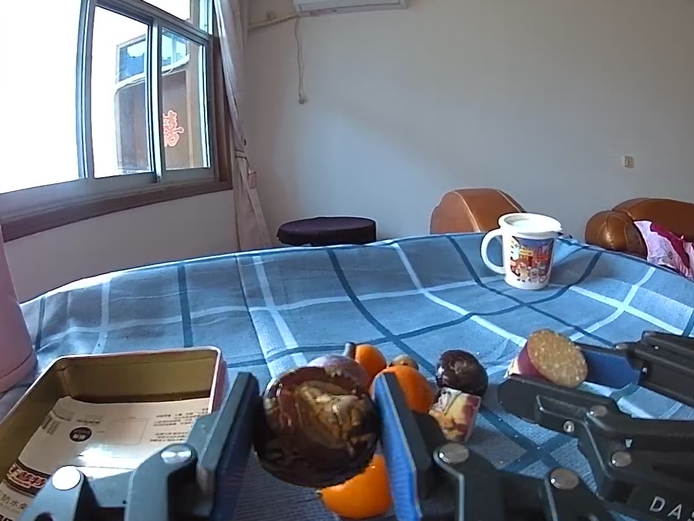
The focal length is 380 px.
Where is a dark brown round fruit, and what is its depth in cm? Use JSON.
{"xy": [319, 429], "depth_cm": 9.8}
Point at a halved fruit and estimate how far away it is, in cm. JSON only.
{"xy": [558, 354], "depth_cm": 14.1}
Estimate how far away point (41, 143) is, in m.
1.059
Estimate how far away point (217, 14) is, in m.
1.891
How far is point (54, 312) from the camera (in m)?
0.405
